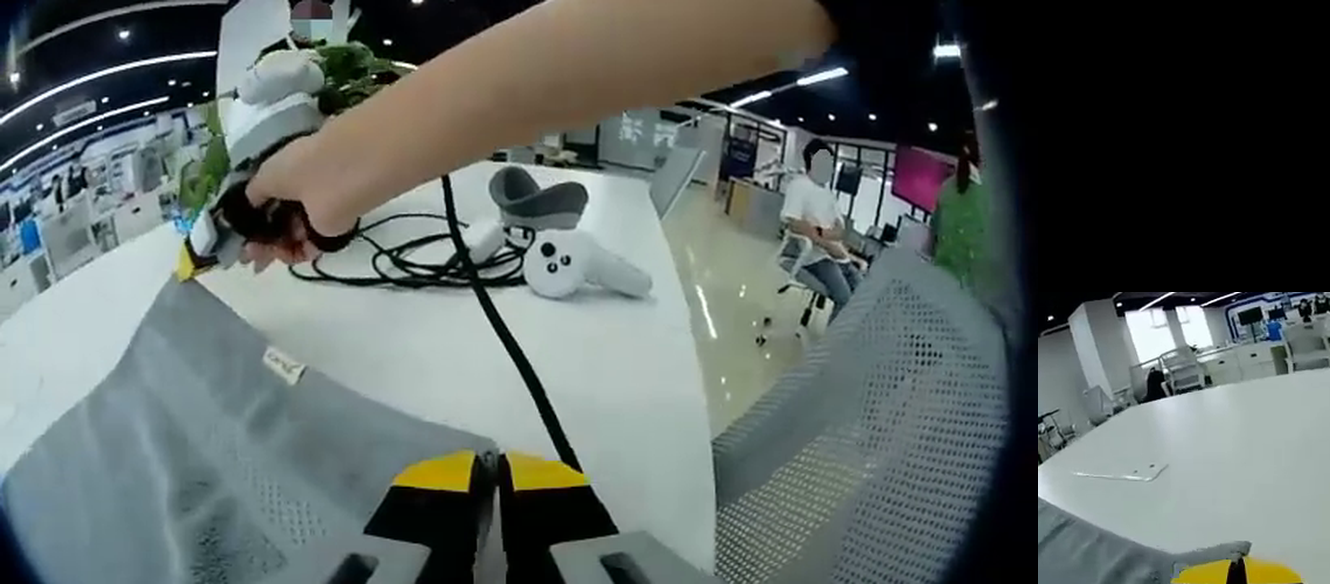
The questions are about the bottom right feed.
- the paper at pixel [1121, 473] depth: 47.3 centimeters
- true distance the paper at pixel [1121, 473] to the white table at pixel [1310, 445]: 34.4 centimeters
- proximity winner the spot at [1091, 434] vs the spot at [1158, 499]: The spot at [1158, 499]
